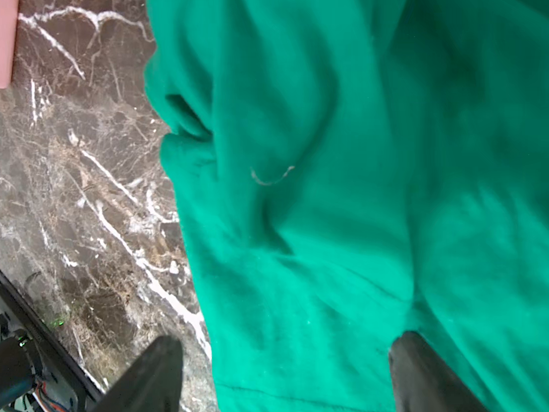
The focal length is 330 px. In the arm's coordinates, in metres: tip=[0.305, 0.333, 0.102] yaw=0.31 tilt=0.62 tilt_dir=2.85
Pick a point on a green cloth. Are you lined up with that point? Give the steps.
Green cloth: pixel (454, 79)
Spot straight below the gripper: (372, 250)
Error right in the picture ≈ 0.032 m
Error up in the picture ≈ 0.076 m
Picture right, in the arm's axes = (cos(yaw), sin(yaw)) = (cos(0.31), sin(0.31)) = (0.952, 0.305)
Picture up, in the arm's axes = (-sin(yaw), cos(yaw)) = (-0.305, 0.952)
Move = error right * picture right + error up * picture up = 0.032 * (0.952, 0.305) + 0.076 * (-0.305, 0.952) = (0.007, 0.082) m
Goal = tip + move = (0.305, 0.333) + (0.007, 0.082) = (0.312, 0.415) m
Length of the move = sqrt(0.007^2 + 0.082^2) = 0.082 m
Lined up (within 0.02 m)? 0.082 >= 0.02, so no
